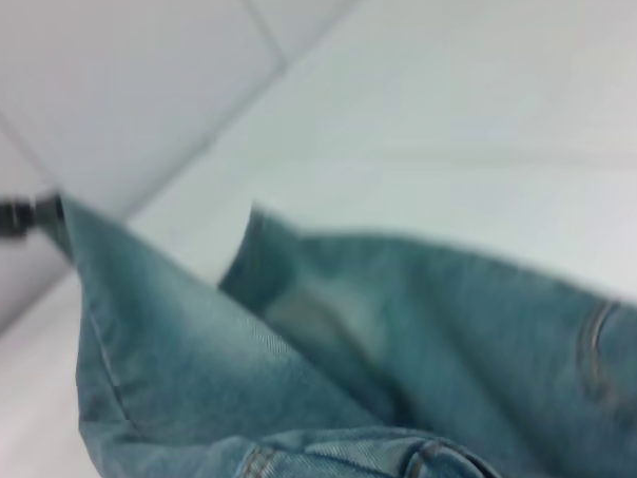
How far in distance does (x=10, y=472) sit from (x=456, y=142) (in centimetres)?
51.9

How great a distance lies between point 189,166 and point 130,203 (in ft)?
0.349

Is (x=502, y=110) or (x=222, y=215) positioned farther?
(x=222, y=215)

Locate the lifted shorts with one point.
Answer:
[347, 341]

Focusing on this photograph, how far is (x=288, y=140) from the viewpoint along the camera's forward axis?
2.827 ft

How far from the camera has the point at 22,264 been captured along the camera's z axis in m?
0.861

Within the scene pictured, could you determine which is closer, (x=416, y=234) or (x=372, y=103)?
(x=416, y=234)

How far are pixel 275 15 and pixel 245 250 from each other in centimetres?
53.5

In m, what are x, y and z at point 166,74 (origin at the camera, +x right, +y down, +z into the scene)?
(-0.220, -0.238, 0.928)

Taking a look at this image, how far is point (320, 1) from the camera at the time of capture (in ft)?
3.478

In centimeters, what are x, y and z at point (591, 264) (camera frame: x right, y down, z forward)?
(17.1, 1.6, 40.4)

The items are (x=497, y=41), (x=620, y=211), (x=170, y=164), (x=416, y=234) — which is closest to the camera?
(x=620, y=211)

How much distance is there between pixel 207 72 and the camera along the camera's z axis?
3.166 ft

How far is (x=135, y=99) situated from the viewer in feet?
2.979

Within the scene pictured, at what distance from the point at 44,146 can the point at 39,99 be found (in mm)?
60

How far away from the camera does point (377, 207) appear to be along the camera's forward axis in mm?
600

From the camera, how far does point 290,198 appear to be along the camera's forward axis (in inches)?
28.47

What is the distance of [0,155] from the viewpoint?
2.685 feet
